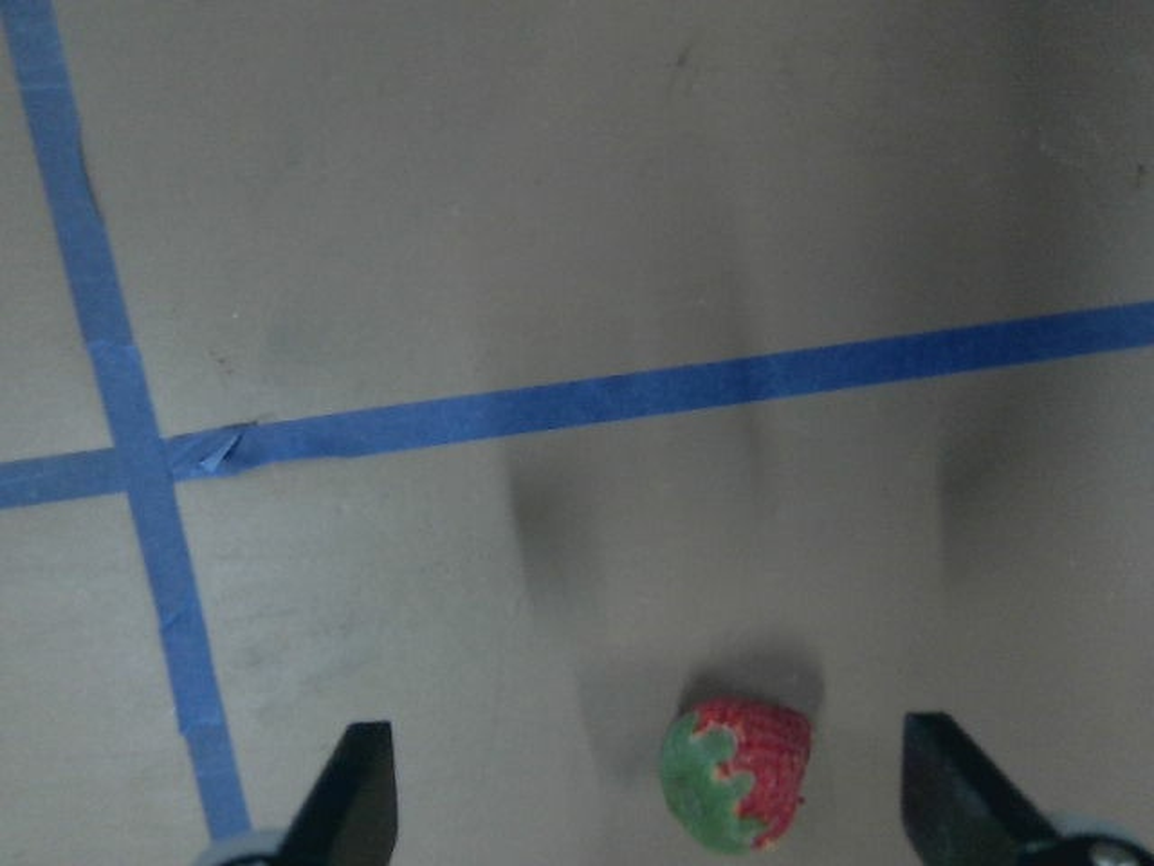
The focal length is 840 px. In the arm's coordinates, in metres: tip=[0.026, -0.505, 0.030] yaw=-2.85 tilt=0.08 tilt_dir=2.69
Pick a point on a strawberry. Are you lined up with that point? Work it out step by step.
Strawberry: at (734, 756)
Going straight down, the gripper lands at: (623, 657)
Offset right in the image ≈ 0.021 m
Offset up in the image ≈ -0.011 m
Image right, in the arm's axes = (cos(yaw), sin(yaw)) = (cos(-2.85), sin(-2.85)) = (-0.958, -0.287)
Image up, in the arm's axes = (-sin(yaw), cos(yaw)) = (0.287, -0.958)
Move = offset right · image right + offset up · image up = 0.021 · (-0.958, -0.287) + (-0.011) · (0.287, -0.958) = (-0.023, 0.005) m
Goal = tip + move = (0.026, -0.505) + (-0.023, 0.005) = (0.003, -0.500) m
Length of the move = √((-0.023)² + 0.005²) = 0.024 m
Lined up (within 0.02 m)? 0.024 ≥ 0.02, so no
